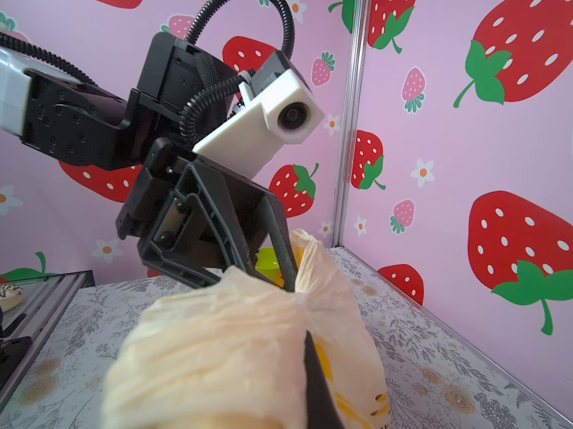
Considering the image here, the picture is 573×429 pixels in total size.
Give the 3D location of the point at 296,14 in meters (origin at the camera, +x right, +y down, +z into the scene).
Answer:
(0.027, -0.503, 0.632)

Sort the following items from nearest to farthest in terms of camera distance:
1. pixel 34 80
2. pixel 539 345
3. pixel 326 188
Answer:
1. pixel 34 80
2. pixel 539 345
3. pixel 326 188

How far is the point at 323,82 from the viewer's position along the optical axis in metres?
0.712

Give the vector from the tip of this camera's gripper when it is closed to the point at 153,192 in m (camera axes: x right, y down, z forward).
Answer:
(-0.086, -0.061, 0.058)

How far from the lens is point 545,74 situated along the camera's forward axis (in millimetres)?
348

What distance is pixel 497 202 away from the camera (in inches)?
16.57

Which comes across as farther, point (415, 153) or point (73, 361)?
point (415, 153)

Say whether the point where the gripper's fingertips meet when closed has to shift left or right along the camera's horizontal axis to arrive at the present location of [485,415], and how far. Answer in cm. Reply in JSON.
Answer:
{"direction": "right", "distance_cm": 28.2}

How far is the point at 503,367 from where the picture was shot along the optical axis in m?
0.425

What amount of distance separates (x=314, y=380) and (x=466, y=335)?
1.918ft

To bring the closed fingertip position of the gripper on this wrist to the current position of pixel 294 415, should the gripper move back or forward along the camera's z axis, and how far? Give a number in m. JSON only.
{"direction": "back", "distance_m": 0.037}

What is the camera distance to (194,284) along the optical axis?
0.132 metres

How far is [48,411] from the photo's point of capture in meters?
0.339

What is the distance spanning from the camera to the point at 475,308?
466 mm

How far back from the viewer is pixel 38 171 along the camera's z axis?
21.44 inches

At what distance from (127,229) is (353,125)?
29.10 inches

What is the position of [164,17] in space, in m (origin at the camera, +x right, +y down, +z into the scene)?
(-0.271, -0.413, 0.540)

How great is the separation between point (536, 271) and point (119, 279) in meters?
0.904

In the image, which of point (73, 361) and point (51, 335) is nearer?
point (73, 361)

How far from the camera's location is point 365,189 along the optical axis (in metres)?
0.748

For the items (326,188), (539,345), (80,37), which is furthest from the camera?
(326,188)

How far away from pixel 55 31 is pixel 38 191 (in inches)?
12.20

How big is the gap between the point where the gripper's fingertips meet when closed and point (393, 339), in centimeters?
45.5

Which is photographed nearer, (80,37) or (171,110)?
(171,110)

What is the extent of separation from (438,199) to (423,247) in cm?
11.4

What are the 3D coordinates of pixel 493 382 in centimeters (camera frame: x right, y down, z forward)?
(33.9, 25.8, 38.3)

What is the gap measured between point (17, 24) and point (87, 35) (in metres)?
0.105
